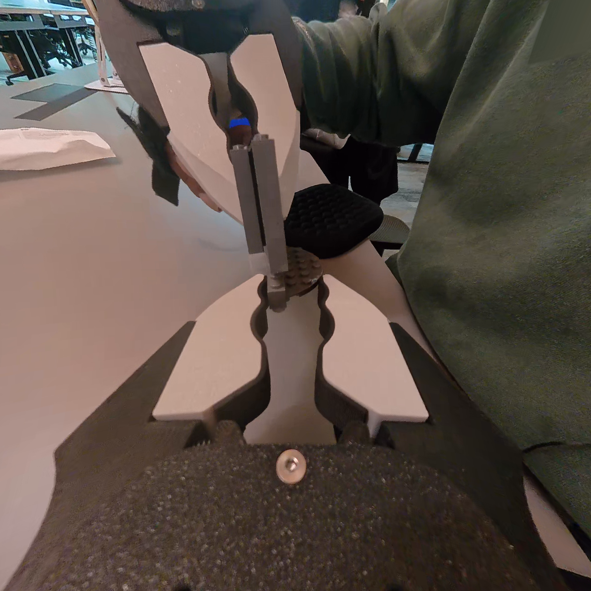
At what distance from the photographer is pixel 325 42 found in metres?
0.262

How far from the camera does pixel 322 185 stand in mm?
398

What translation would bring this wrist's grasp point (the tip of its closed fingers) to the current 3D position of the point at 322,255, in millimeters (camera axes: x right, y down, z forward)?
(33, -38, 148)

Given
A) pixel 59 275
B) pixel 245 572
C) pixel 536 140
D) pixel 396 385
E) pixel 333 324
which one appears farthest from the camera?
pixel 59 275

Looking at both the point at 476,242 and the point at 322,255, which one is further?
the point at 322,255

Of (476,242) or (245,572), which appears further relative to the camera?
(476,242)

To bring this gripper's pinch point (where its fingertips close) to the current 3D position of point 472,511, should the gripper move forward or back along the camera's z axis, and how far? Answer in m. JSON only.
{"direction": "back", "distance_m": 0.100}

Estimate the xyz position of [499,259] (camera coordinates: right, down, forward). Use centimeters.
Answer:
(14.6, -2.5, 17.7)

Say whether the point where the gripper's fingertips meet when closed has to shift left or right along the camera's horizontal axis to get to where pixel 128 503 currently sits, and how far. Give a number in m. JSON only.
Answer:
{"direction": "left", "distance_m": 0.028}

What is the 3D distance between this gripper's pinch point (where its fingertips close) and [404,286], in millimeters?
161

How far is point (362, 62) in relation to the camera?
0.287m

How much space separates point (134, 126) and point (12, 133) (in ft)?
1.617

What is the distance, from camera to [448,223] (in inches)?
8.94

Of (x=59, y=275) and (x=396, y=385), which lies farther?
(x=59, y=275)

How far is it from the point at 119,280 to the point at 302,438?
21.4 centimetres

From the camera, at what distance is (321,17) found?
0.829 metres

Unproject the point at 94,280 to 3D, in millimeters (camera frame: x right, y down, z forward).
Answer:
(-186, -14, 229)

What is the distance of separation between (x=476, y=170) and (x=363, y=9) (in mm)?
1071

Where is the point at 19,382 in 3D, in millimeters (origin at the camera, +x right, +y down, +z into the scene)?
(-180, 57, 162)

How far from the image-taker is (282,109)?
0.128 m

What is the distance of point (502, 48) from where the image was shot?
0.204m

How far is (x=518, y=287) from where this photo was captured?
0.538ft

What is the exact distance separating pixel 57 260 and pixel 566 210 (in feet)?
1.329

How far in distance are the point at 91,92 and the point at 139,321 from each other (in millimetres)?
963

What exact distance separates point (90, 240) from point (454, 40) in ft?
1.397

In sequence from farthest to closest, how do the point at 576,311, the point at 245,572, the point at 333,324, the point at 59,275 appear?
the point at 59,275 → the point at 576,311 → the point at 333,324 → the point at 245,572

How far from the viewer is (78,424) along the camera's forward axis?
15.0 centimetres
